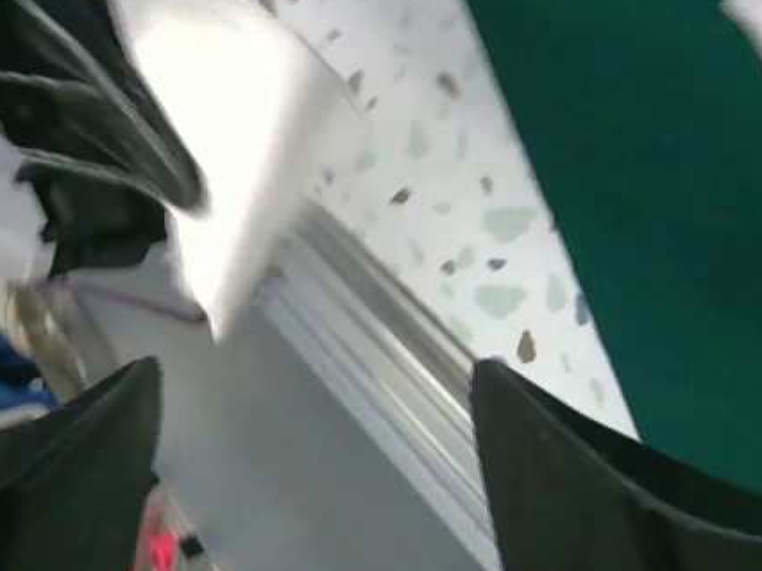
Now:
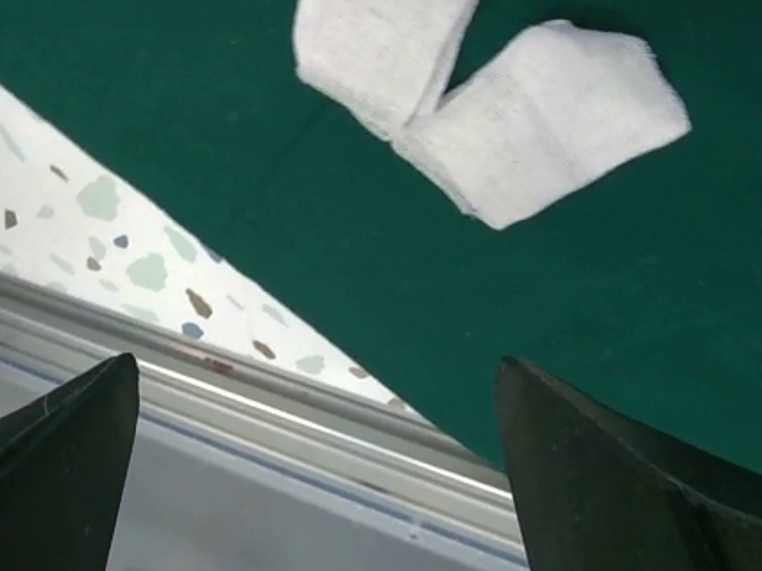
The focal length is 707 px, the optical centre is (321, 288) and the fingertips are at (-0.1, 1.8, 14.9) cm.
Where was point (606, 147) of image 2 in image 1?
out of view
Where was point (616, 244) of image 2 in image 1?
out of view
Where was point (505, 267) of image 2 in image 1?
out of view
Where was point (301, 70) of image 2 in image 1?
out of view
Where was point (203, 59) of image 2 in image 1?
[726, 169]
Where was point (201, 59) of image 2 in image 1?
[724, 168]
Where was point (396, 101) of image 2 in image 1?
out of view
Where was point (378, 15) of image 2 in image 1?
out of view
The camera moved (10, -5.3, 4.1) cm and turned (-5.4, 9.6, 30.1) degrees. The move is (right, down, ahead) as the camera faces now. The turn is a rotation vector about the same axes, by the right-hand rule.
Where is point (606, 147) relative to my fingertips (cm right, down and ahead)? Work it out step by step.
Match in image 1: out of view, so can't triangulate
Depth ≈ 19.5 cm
Right of the camera = (x - centre x) · depth / focal length = (606 - 321) · 19.5 / 707 = 7.9 cm
Down from the camera = (y - centre y) · depth / focal length = (147 - 288) · 19.5 / 707 = -3.9 cm
Offset = (right, down, depth) - fingertips = (7.9, -3.9, 19.5) - (-0.1, 1.8, 14.9) = (8.0, -5.7, 4.6) cm
Is that point where the fingertips would close? no
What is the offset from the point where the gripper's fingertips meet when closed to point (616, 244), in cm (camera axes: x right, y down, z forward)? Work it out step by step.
Match in image 1: out of view, so can't triangulate
Depth ≈ 21.7 cm
Right of the camera = (x - centre x) · depth / focal length = (616 - 321) · 21.7 / 707 = 9.1 cm
Down from the camera = (y - centre y) · depth / focal length = (244 - 288) · 21.7 / 707 = -1.4 cm
Offset = (right, down, depth) - fingertips = (9.1, -1.4, 21.7) - (-0.1, 1.8, 14.9) = (9.2, -3.2, 6.8) cm
Is that point where the fingertips would close? no
